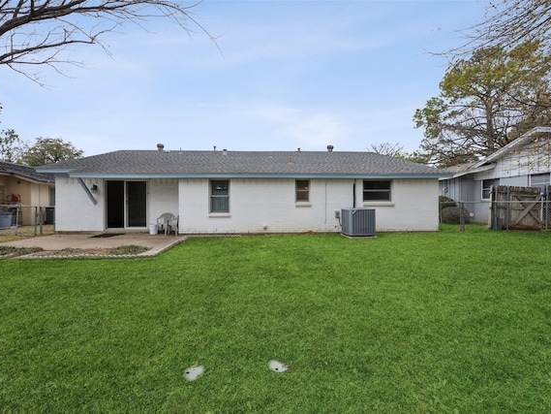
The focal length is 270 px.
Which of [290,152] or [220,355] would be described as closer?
[220,355]

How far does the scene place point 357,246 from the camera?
27.0ft

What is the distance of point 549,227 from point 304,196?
10788 mm

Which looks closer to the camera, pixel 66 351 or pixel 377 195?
pixel 66 351

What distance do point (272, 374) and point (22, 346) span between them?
8.47ft

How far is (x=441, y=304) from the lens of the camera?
12.6 feet

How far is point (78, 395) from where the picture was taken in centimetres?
205

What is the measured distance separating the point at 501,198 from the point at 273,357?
45.9 feet

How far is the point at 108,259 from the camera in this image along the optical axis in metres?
6.47

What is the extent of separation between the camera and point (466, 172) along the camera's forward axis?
1612 centimetres

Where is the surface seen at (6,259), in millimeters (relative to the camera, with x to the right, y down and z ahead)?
(-6416, 1244, 6371)

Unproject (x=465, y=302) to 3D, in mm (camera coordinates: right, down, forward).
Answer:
(2687, 1358, 3899)

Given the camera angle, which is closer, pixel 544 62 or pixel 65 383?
pixel 65 383

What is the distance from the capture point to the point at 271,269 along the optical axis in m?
5.72

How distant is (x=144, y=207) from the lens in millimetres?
11626

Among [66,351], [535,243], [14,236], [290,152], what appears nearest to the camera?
[66,351]

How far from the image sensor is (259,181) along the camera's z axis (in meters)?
11.3

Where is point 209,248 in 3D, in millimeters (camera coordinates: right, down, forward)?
(-1954, 1230, 8016)

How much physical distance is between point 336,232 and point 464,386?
9.43 m

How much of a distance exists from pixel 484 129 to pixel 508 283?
21131 millimetres

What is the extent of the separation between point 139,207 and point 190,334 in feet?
32.9

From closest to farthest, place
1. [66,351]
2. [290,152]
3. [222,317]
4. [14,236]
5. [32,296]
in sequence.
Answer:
[66,351], [222,317], [32,296], [14,236], [290,152]

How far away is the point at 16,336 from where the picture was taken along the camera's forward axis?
291 cm
